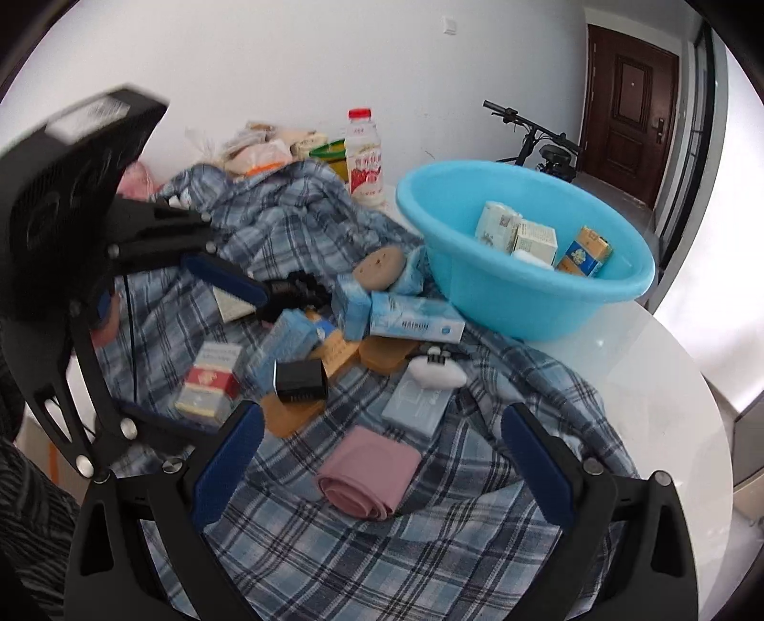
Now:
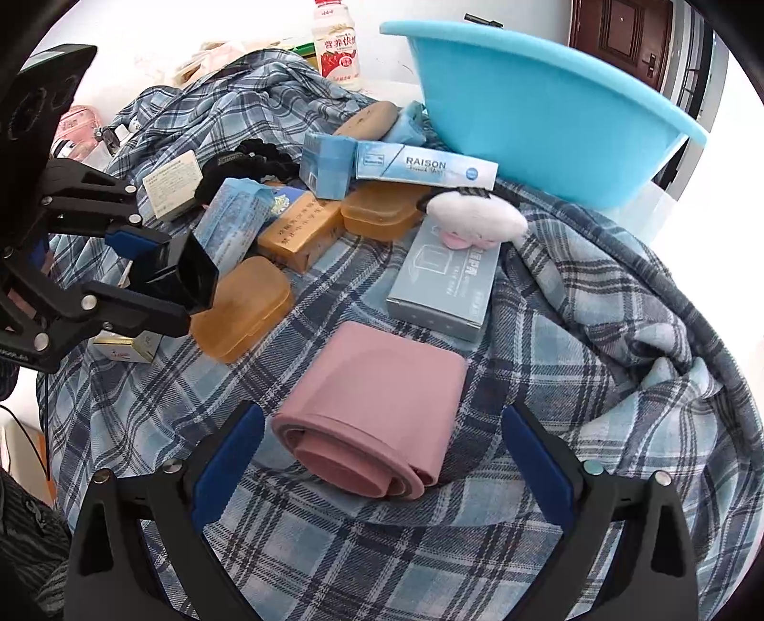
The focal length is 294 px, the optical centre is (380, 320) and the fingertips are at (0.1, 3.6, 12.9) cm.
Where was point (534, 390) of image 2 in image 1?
[459, 473]
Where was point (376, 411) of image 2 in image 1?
[368, 475]
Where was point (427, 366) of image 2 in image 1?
[398, 454]
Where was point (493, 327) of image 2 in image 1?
[441, 435]
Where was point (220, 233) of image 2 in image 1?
[282, 355]
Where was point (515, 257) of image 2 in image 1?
[465, 390]
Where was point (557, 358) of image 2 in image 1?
[476, 456]
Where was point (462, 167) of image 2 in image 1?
[439, 327]
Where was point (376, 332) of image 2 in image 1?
[372, 434]
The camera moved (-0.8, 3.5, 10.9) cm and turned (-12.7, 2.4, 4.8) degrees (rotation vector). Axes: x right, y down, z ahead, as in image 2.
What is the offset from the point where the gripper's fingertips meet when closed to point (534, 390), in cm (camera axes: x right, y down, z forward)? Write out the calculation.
Same point in image 1: (459, 473)
Lens distortion: large, but it has little effect on this depth
Corrected for the turn = (459, 473) rotated by (12.7, -2.4, -4.8) degrees = (449, 391)
Shift in x = 449 - 534 = -85 px
Pixels from centre = 449 - 380 = 69 px
Depth = (focal length · move right - pixels from centre · move ahead) / shift = (294 · (-0.8) - 69 · 10.9) / (-85) = (-235.2 - 752.1) / (-85) = -987.3 / (-85) = 11.6 cm
Right of the camera ≈ 6.9 cm
Down from the camera ≈ 3.1 cm
From the fingertips = (right, down, depth) - fingertips = (6.9, 3.1, 11.6) - (0.1, 3.6, 12.9) = (6.8, -0.5, -1.3) cm
Would the fingertips close on that exact spot? no
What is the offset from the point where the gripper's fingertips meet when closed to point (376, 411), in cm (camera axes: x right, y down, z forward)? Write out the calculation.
Same point in image 1: (368, 475)
Lens distortion: too large to triangulate
Estimated depth ≈ 9.3 cm
Right of the camera = (x - centre x) · depth / focal length = (376 - 380) · 9.3 / 294 = -0.1 cm
Down from the camera = (y - centre y) · depth / focal length = (411 - 320) · 9.3 / 294 = 2.9 cm
From the fingertips = (right, down, depth) - fingertips = (-0.1, 2.9, 9.3) - (0.1, 3.6, 12.9) = (-0.2, -0.7, -3.6) cm
Would the fingertips close on that exact spot? maybe
